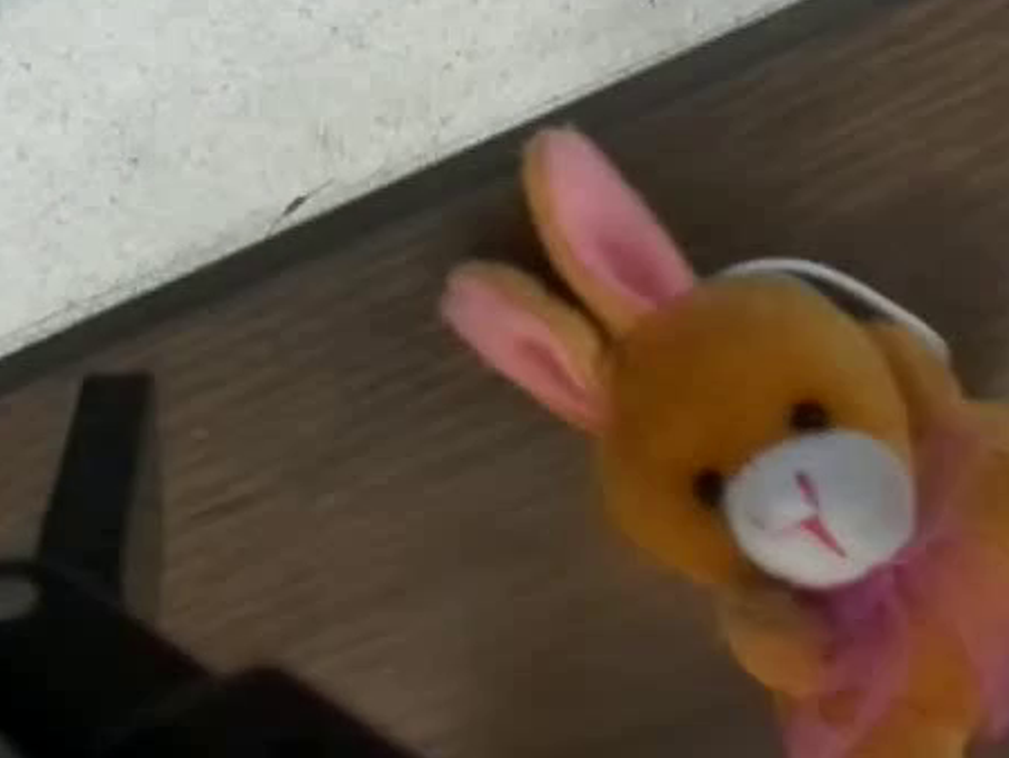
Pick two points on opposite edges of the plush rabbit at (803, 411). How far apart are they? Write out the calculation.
Physical size ~ 4.5 cm
Edges: (635, 542), (921, 321)
Size in the image = sqrt((921 - 635)**2 + (542 - 321)**2) = 361 px
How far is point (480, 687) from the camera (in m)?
0.23
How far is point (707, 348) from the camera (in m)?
0.19
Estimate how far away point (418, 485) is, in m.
0.22
